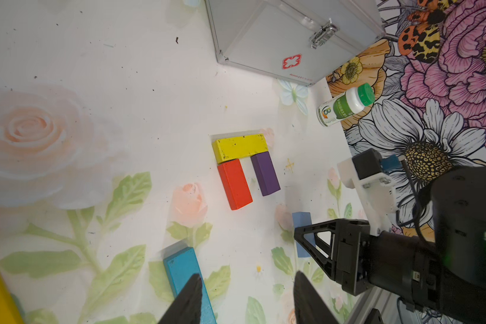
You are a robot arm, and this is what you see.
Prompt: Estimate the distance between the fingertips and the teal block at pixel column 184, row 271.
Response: 0.140 m

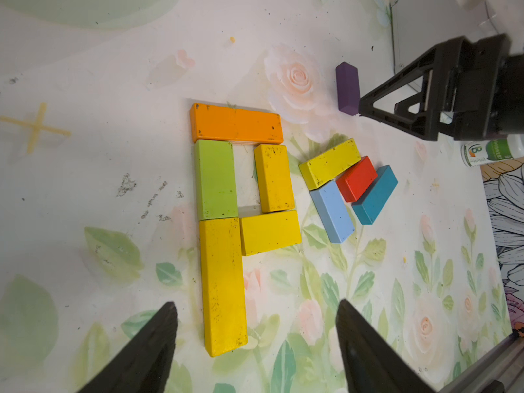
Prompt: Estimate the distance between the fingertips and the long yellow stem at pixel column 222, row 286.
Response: 0.078 m

